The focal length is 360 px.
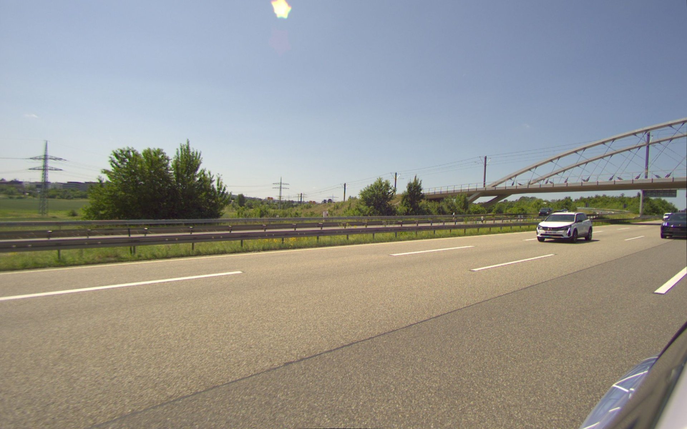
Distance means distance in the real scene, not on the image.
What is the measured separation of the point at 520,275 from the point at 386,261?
3957mm

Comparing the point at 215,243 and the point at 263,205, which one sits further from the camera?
the point at 263,205

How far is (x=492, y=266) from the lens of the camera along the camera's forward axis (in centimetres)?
1001

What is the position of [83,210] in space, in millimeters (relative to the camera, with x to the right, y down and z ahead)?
(-20686, -13, 28780)

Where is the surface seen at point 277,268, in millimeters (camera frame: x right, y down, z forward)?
(-1690, 1544, 9819)

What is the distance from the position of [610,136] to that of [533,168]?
43.3ft

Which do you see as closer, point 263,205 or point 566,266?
point 566,266

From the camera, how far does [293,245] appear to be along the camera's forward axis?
15.7 meters

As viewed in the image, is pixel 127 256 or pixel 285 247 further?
pixel 285 247

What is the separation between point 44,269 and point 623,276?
49.5 feet

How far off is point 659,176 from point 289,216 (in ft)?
202

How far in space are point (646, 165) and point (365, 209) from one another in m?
42.0

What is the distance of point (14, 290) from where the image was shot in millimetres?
7071

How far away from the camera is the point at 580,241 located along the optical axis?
18.7 meters

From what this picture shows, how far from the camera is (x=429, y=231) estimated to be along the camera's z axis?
24245mm

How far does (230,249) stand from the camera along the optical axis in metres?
14.0

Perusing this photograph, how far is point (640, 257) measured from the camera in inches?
473

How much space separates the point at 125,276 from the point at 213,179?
27.1 meters

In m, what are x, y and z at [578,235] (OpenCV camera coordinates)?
(12.71, 1.28, 18.87)

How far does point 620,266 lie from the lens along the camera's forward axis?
32.5 feet

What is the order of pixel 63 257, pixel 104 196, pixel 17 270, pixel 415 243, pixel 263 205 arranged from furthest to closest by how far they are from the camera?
pixel 263 205 → pixel 104 196 → pixel 415 243 → pixel 63 257 → pixel 17 270

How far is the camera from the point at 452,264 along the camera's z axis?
34.5ft

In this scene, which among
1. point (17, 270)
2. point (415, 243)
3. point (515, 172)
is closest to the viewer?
point (17, 270)
